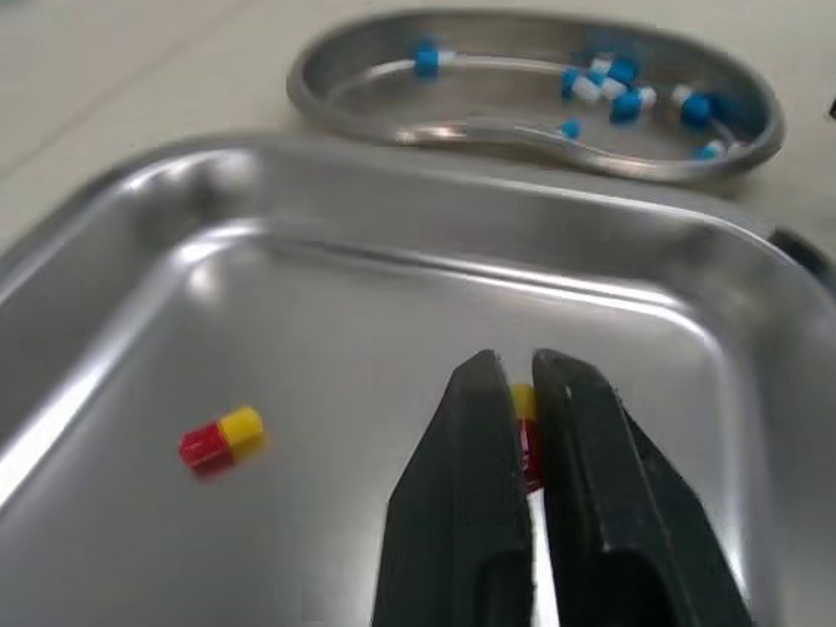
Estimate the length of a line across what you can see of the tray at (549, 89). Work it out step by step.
Physical size ≈ 17.8 cm
Opposite edges: (301, 53), (782, 123)
Size in pixels = sqrt((782 - 301)^2 + (123 - 53)^2) = 486 px
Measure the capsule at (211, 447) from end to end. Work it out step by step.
Physical size ≈ 1.8 cm
Opposite edges: (184, 461), (261, 424)
Size in pixels = sqrt((261 - 184)^2 + (461 - 424)^2) = 85 px
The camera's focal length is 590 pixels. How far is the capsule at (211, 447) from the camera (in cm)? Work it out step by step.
Depth = focal length * physical size / size in pixels = 590 * 1.8 / 85 = 12.5 cm
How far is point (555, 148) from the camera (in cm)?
18.0
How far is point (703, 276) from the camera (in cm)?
16.2
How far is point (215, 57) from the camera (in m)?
0.281
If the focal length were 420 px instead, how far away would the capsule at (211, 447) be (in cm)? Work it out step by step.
Depth = focal length * physical size / size in pixels = 420 * 1.8 / 85 = 8.9 cm
